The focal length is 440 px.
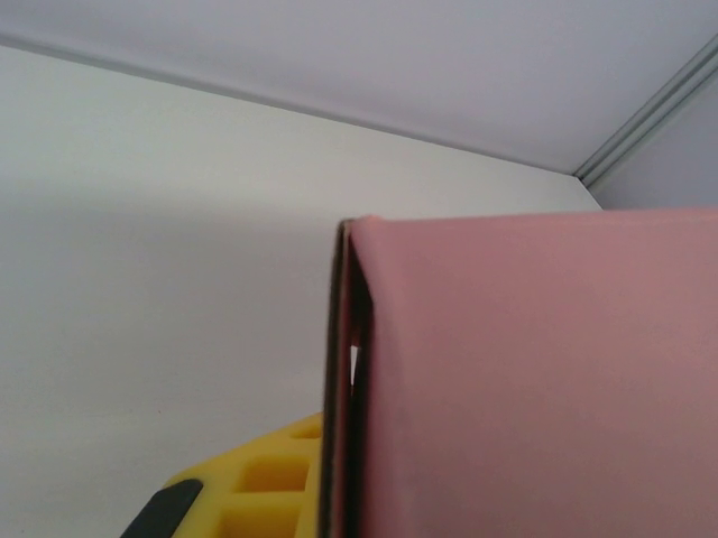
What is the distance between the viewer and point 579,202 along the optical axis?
67.8 cm

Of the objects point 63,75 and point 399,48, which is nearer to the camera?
point 63,75

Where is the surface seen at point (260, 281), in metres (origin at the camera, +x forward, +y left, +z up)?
(0.317, 0.068, -0.009)

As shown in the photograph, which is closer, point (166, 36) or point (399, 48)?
point (166, 36)

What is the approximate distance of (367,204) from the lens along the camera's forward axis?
0.431 meters

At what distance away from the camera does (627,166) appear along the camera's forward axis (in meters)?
0.739

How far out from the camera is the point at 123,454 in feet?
0.705

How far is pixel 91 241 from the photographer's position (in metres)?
0.277

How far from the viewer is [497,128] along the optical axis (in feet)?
2.138

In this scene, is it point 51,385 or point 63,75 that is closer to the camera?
point 51,385

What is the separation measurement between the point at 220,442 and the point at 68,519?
7.2cm

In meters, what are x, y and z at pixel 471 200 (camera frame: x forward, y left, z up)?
(0.529, -0.140, 0.083)

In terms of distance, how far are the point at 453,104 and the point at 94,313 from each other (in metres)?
0.505

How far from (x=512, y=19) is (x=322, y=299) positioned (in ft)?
1.352

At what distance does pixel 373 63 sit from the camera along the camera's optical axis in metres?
0.503

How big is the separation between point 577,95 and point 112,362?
68.3 centimetres

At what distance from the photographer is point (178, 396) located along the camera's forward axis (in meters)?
0.244

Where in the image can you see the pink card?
(539,382)
